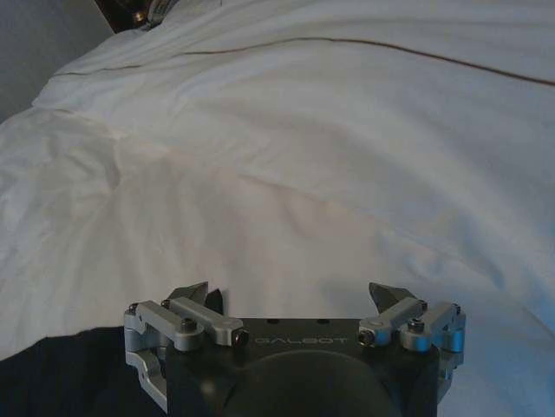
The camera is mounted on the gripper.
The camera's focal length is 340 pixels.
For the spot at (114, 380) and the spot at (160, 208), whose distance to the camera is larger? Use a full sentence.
Comparing the spot at (114, 380) with the spot at (160, 208), the object at greater depth is the spot at (160, 208).
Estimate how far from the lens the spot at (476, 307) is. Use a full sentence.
The spot at (476, 307) has a depth from the camera of 0.218 m.
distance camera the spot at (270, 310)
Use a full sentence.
The estimated depth of the spot at (270, 310) from the camera is 0.273 m.
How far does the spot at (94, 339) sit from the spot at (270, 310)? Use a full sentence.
The Euclidean distance from the spot at (270, 310) to the spot at (94, 339) measures 0.155 m.
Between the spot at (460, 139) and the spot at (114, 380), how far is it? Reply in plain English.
Straight-line distance, the spot at (114, 380) to the spot at (460, 139): 0.332 m.
